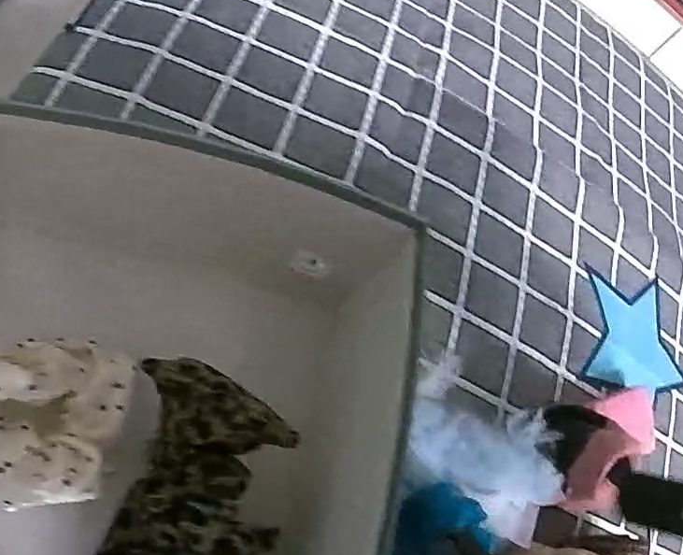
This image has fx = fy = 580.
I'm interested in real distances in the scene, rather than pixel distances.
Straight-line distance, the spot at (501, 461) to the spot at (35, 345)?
Approx. 21.4 cm.

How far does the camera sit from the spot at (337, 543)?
Approx. 19.5 cm.

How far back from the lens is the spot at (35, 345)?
Approx. 20.1 cm.

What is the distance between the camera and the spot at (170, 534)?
Approx. 18.3 cm.

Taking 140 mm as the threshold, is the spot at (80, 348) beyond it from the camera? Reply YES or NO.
YES.

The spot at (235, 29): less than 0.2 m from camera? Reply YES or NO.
NO.

